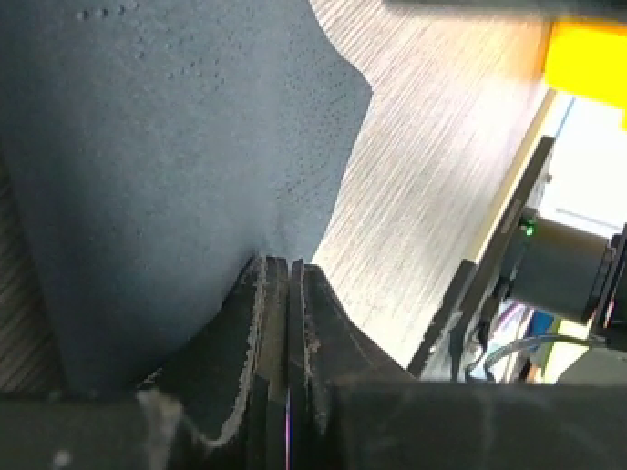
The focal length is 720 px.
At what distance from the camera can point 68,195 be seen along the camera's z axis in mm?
83

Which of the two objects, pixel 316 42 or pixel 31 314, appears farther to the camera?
pixel 316 42

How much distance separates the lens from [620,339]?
0.448 meters

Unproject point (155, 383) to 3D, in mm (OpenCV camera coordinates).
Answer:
(-19, 17, 86)

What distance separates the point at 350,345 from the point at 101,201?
37 mm

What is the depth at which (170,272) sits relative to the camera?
103 mm

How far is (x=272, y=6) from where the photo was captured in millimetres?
108

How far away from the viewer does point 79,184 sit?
0.272ft

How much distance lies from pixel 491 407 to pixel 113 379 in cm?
8.0

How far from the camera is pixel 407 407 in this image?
0.034 meters

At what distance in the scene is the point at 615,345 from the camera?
449 mm

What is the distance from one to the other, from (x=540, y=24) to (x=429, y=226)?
0.157 meters

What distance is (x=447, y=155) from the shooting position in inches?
11.15

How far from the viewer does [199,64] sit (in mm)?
93

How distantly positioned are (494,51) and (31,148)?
9.99 inches

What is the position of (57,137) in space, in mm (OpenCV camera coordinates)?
(-28, -11, 78)

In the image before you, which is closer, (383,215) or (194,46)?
(194,46)

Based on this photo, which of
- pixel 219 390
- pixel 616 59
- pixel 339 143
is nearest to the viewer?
pixel 219 390

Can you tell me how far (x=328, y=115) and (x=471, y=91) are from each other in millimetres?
149

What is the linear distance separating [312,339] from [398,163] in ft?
0.441

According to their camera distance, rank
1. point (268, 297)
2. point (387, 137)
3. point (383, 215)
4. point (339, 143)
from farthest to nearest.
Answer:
point (383, 215)
point (387, 137)
point (339, 143)
point (268, 297)

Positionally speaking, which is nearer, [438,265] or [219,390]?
[219,390]

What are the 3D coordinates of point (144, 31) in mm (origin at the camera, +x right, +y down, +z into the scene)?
(-20, -24, 82)
